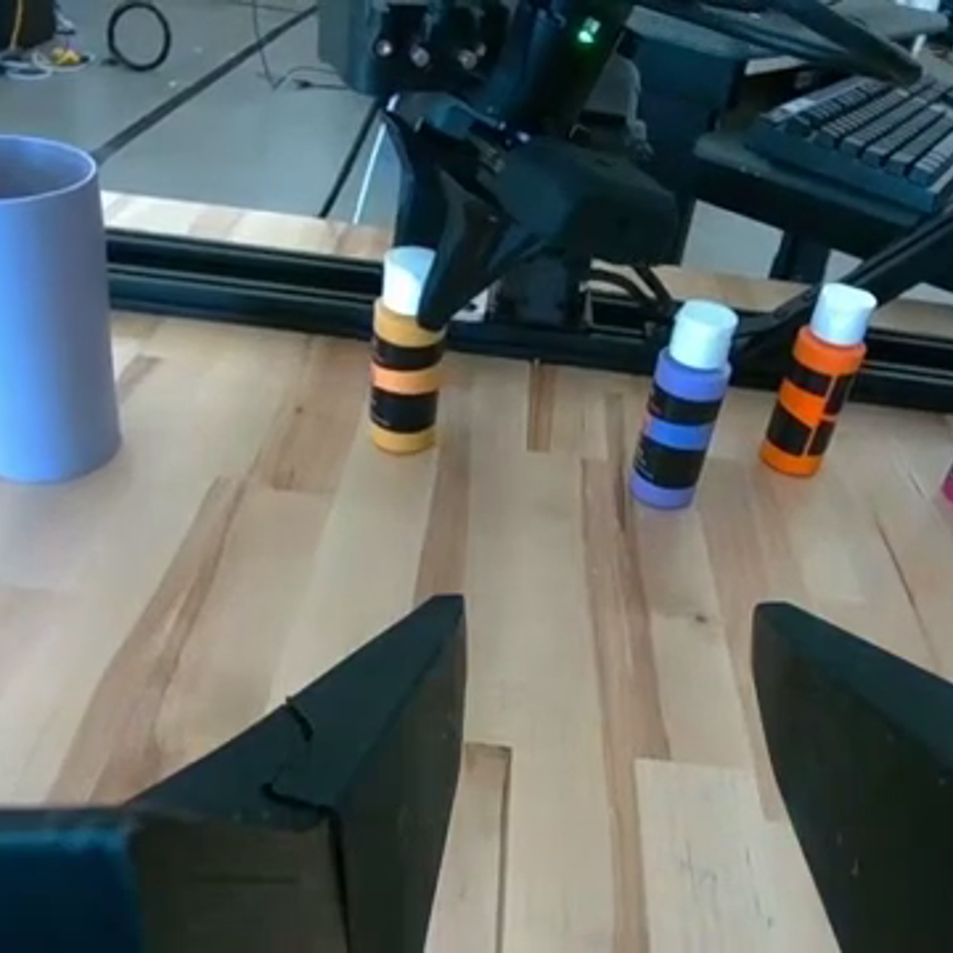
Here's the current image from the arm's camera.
Input: If the cup and the upright yellow bottle at x=403, y=356 were swept rightward together in the camera's view, which of the cup or the upright yellow bottle at x=403, y=356 would be at the back, liable to be bumped from behind?
Output: the cup
Input: If a plate must go to the right of both the upright yellow bottle at x=403, y=356 and the cup in the image, which one must it go beside, the cup or the upright yellow bottle at x=403, y=356?
Output: the upright yellow bottle
